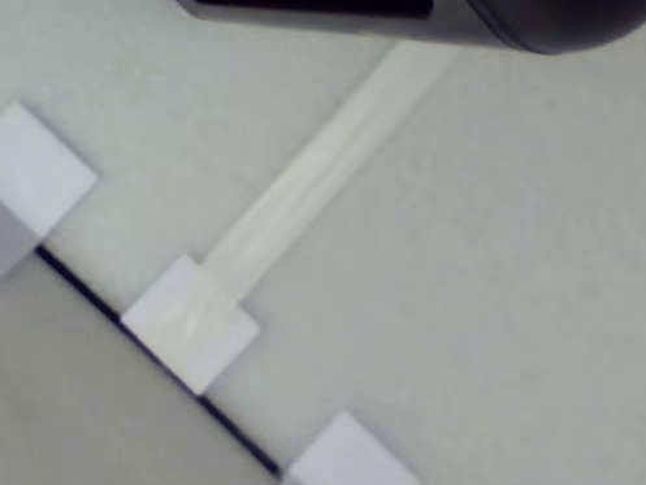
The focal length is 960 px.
Question: what depth is pixel column 196, row 284 at
Answer: 24.6 in

Question: what depth is pixel column 138, row 133 at
Answer: 24.5 in

Question: what depth is pixel column 95, row 269 at
Answer: 24.4 in

Question: what depth is pixel column 286, row 475 at
Answer: 25.2 in

Question: what depth is pixel column 186, row 137 at
Answer: 24.7 in

Question: what depth is pixel column 603, row 277 at
Answer: 26.8 in

Question: Distance of pixel column 467, row 172 from the lens?
Answer: 25.9 in

